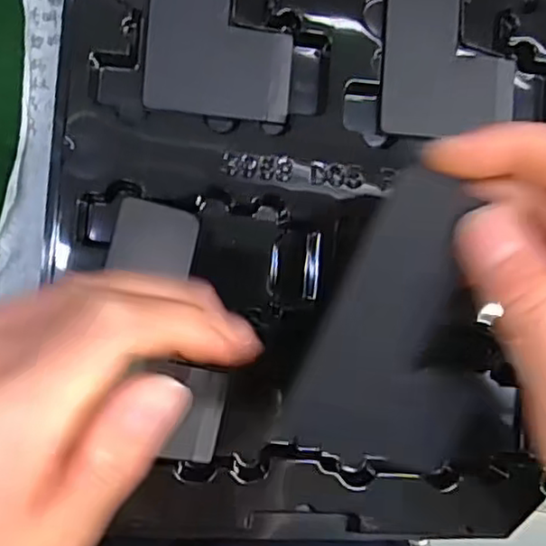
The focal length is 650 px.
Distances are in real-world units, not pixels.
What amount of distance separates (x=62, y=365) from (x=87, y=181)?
103 mm

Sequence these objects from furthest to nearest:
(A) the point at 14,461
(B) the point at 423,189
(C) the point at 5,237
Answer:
(C) the point at 5,237 > (B) the point at 423,189 > (A) the point at 14,461

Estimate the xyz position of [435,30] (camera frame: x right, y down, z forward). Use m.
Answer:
(0.070, -0.104, 0.276)

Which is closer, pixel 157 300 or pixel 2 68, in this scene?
pixel 157 300

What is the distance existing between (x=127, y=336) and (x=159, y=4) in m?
0.15

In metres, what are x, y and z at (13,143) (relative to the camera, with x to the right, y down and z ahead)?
(-0.116, -0.058, 0.297)

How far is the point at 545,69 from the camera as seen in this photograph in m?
0.28

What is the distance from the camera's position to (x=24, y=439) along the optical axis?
0.537 ft

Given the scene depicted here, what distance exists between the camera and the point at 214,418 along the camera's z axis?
26.6 cm

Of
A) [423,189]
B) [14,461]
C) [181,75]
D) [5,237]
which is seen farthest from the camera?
[5,237]

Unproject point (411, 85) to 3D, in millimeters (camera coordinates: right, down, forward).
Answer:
(59, -80, 275)

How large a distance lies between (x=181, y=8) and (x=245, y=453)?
0.600 ft

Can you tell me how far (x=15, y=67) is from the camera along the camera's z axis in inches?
11.71

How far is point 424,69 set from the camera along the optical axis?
27.5 centimetres

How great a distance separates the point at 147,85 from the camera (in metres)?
0.26

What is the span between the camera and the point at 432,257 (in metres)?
0.19

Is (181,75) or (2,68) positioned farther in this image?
(2,68)

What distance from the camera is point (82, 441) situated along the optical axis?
171 mm

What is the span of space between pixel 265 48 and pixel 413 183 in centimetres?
11.4

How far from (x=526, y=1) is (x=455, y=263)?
0.15 meters

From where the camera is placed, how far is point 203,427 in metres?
0.27

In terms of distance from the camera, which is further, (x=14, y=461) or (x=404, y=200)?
(x=404, y=200)
